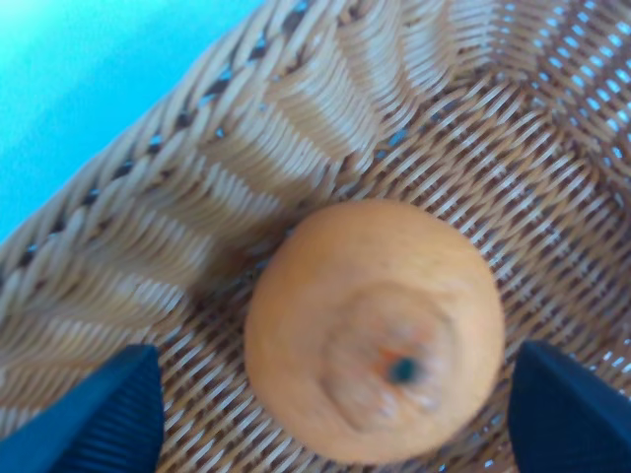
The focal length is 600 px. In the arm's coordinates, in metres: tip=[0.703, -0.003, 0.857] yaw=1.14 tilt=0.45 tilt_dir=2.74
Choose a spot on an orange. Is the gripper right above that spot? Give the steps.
Orange: at (376, 330)
Spot straight below the gripper: (335, 363)
Error right in the image ~ 0.011 m
Error up in the image ~ 0.008 m
Image right, in the arm's axes = (cos(yaw), sin(yaw)) = (cos(1.14), sin(1.14)) = (0.418, 0.909)
Image up, in the arm's axes = (-sin(yaw), cos(yaw)) = (-0.909, 0.418)
Move = error right * image right + error up * image up = 0.011 * (0.418, 0.909) + 0.008 * (-0.909, 0.418) = (-0.003, 0.013) m
Target = tip + move = (0.703, -0.003) + (-0.003, 0.013) = (0.700, 0.010) m
Length of the move = sqrt((-0.003)**2 + 0.013**2) = 0.013 m
Lined up (within 0.02 m)? 0.013 < 0.02, so yes
